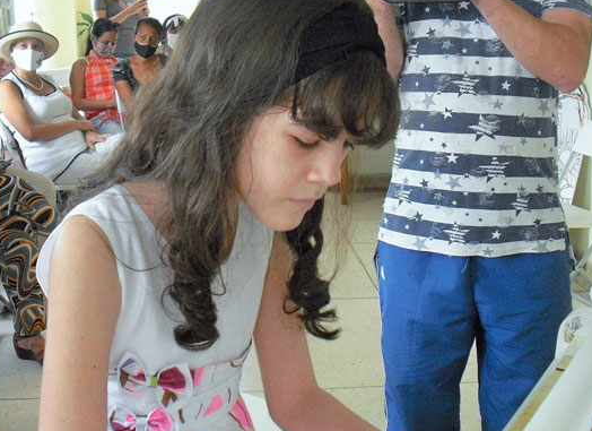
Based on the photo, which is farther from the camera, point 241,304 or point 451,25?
point 451,25

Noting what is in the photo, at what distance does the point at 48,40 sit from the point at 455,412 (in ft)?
11.1

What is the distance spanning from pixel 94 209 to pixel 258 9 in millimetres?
313

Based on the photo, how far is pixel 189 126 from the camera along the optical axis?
93 cm

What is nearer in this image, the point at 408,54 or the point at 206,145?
the point at 206,145

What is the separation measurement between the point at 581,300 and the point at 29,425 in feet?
7.56

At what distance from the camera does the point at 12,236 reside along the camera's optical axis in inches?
116

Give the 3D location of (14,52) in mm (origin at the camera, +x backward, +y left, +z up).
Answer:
(-4002, 1484, 857)

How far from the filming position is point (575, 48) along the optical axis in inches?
52.4

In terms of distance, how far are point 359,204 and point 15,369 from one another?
2.92 m

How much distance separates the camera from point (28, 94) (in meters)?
3.97

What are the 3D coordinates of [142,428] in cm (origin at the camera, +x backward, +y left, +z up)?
(-99, 20, -28)

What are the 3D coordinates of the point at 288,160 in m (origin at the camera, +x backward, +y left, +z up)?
(-0.89, 0.01, 0.06)

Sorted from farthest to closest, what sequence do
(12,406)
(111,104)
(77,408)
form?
(111,104) → (12,406) → (77,408)

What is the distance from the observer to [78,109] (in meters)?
5.37

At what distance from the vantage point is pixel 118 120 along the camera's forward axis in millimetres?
5231

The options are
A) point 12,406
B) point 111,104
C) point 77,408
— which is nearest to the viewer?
point 77,408

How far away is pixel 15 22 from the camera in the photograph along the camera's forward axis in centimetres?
891

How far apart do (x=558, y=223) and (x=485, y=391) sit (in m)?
0.36

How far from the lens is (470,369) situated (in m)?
2.83

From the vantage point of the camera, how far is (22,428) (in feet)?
8.02

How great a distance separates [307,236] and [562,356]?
1.32ft

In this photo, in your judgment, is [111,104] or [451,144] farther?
[111,104]
